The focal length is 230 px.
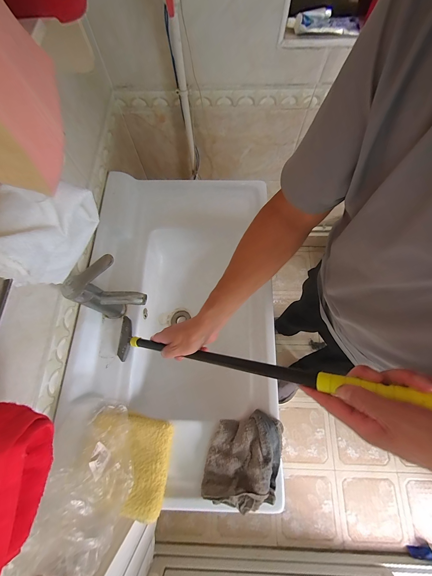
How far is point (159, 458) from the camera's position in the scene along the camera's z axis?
18.29 inches

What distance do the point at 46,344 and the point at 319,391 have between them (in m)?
0.49

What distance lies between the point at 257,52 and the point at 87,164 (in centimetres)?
52.4

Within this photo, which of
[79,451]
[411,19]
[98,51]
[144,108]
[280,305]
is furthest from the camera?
[280,305]

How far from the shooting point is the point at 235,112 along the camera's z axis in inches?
29.73

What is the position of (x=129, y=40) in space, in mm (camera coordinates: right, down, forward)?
(-216, -617, 584)

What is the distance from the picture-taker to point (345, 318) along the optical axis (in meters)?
0.39

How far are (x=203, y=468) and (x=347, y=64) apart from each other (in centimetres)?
65.5

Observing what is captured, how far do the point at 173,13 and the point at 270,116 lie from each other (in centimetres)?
38.2

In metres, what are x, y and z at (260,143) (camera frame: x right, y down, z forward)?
(0.163, -0.530, 0.863)

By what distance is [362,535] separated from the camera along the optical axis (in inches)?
42.04

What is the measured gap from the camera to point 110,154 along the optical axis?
68.7cm

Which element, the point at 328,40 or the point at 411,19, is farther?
the point at 328,40

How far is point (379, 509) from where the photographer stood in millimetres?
1104

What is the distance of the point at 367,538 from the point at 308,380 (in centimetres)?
138.6

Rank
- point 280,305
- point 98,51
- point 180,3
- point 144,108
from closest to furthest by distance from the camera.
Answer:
point 180,3 < point 98,51 < point 144,108 < point 280,305

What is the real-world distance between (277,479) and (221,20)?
1008 mm

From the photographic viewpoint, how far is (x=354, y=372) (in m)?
0.28

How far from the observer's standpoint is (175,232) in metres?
0.70

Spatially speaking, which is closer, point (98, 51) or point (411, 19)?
point (411, 19)

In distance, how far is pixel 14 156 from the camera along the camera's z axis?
0.741 feet

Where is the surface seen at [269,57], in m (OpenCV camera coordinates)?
(0.142, -0.610, 0.620)

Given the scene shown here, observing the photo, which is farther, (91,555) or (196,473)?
(196,473)
